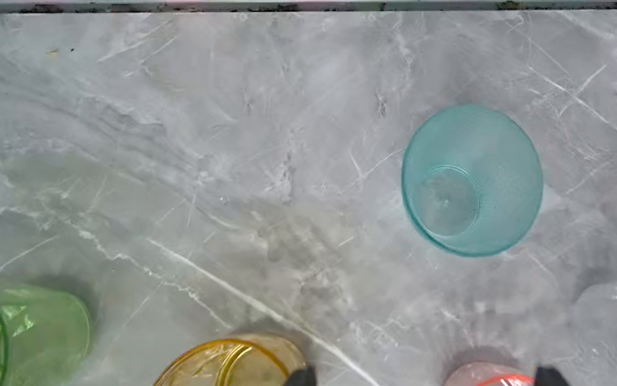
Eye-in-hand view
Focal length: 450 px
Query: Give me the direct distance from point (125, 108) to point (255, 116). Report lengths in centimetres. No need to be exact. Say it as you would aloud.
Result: Ten centimetres
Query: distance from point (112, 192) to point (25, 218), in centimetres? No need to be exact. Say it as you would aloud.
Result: Six centimetres
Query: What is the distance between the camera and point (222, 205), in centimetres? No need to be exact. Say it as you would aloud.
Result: Thirty-eight centimetres
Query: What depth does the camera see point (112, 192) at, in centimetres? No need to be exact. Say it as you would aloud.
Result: Thirty-nine centimetres
